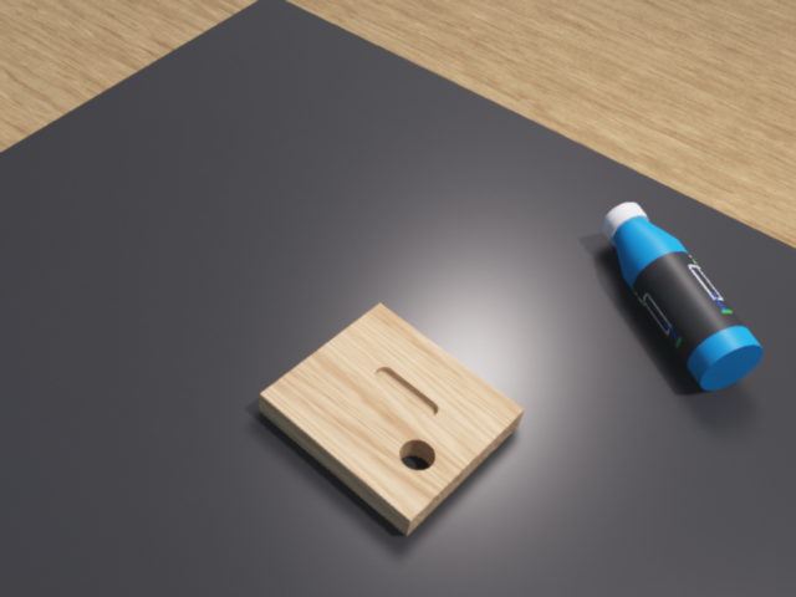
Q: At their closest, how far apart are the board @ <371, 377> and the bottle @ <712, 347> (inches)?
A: about 4.5 inches
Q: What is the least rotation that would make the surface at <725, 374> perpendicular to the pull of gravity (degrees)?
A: about 90°
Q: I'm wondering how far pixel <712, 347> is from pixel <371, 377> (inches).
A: about 8.1 inches
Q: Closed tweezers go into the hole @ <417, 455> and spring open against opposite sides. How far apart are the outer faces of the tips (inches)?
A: about 0.8 inches
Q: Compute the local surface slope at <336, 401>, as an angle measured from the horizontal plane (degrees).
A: about 0°
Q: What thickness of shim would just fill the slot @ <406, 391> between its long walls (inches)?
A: about 0.5 inches
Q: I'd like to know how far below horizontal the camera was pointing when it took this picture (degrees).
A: about 47°
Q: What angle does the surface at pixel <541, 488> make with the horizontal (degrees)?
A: about 0°
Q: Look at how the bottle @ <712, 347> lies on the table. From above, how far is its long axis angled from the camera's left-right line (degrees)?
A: about 69°
